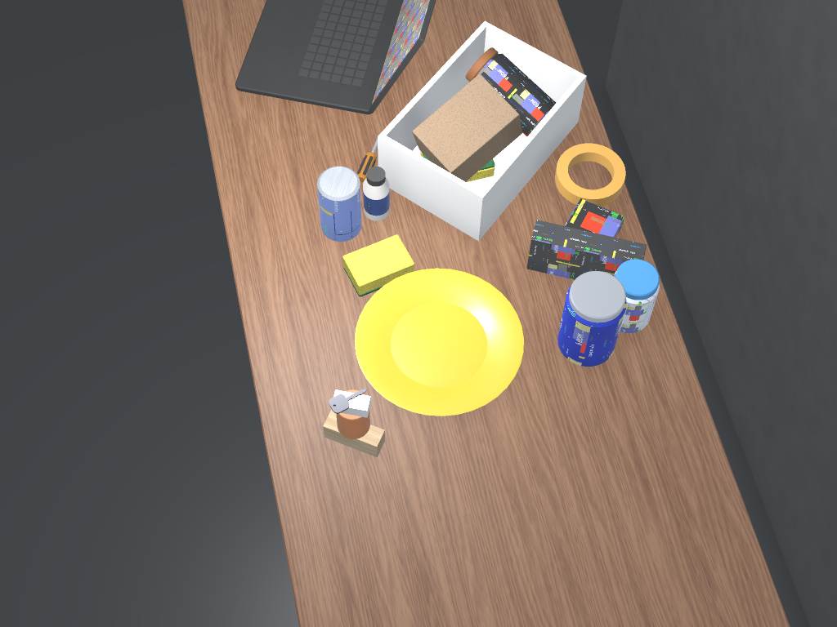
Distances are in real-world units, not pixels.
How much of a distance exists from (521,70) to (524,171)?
16.6cm

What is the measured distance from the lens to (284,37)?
238.4 cm

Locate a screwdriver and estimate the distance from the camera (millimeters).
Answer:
[367, 163], 2237 millimeters

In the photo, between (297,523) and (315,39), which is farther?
(315,39)

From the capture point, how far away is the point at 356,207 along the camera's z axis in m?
2.121

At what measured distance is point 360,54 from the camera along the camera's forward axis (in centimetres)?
236.6

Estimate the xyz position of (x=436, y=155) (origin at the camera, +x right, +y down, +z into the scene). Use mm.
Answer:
(28, -249, 2142)

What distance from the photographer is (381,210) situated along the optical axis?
2.181 meters

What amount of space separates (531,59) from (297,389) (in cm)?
68.1

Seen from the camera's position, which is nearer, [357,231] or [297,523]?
[297,523]

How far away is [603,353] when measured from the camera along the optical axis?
2042mm

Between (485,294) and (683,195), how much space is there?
0.901 metres

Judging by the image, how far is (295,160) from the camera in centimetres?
226.4

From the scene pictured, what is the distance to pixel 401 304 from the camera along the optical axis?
2116 millimetres

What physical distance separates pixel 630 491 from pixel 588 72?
1579 millimetres

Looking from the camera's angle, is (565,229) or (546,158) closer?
(565,229)

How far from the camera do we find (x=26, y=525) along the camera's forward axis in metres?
2.694

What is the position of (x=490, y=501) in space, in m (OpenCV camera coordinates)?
(0.103, 0.271, 1.961)
